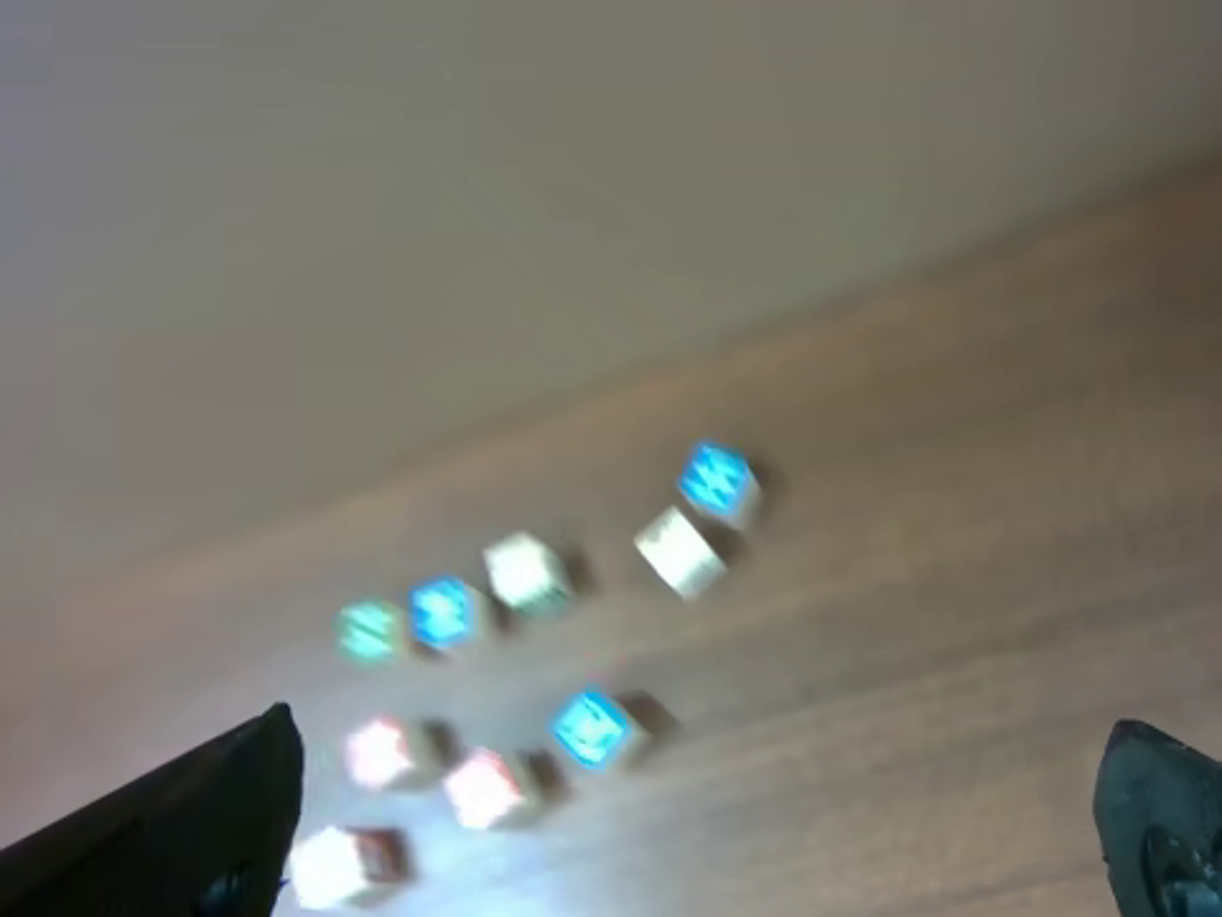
Is the blue cube seen at (716, 482) thinner than 8 centimetres in width? Answer: Yes.
Please state how far the blue cube seen at (716, 482) has to travel left/right, up/down and forward/back, in directions relative to the camera, to get to the white cube seen at (670, 543). Answer: Left by 2.6 centimetres, down by 3.4 centimetres and back by 0.9 centimetres.
